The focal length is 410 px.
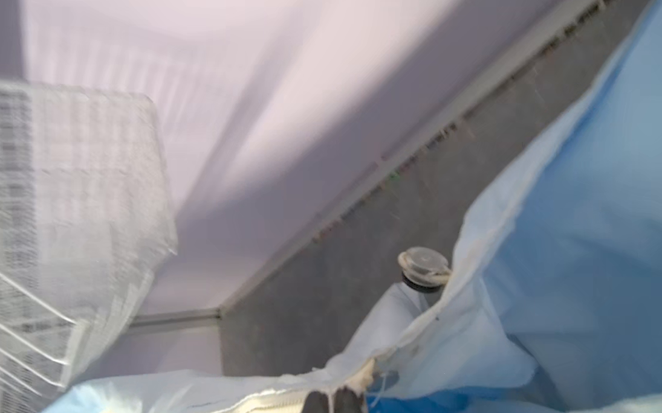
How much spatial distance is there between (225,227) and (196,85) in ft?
0.93

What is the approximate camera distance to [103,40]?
25.7 centimetres

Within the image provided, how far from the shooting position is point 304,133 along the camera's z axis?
1.331 ft

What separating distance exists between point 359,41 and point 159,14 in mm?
141

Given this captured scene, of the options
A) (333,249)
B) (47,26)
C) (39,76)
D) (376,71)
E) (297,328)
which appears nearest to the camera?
(47,26)

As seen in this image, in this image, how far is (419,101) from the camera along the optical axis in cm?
39.1

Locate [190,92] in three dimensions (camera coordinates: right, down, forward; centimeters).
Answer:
(-11.4, -8.7, 32.2)

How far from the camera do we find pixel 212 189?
1.556 ft

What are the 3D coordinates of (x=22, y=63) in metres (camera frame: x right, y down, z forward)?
(-0.195, -0.085, 0.249)

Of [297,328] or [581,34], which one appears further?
[297,328]

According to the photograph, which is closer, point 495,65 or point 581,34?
point 581,34

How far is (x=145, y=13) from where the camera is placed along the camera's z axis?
0.806 ft

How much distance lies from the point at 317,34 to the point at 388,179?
216 millimetres

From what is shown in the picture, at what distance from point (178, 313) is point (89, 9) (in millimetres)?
799

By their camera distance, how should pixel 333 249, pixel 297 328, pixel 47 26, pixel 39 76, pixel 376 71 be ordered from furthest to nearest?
pixel 297 328 → pixel 333 249 → pixel 376 71 → pixel 39 76 → pixel 47 26

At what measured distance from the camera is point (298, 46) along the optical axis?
0.30m

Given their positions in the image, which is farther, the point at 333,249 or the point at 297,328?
the point at 297,328

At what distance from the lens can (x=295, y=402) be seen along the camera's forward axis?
10.9 centimetres

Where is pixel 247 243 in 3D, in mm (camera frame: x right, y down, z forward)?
(-130, 53, 637)

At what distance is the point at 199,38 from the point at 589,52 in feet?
0.92

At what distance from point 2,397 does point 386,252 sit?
74.5cm

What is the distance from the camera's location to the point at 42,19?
0.23 meters

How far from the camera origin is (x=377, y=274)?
0.48m
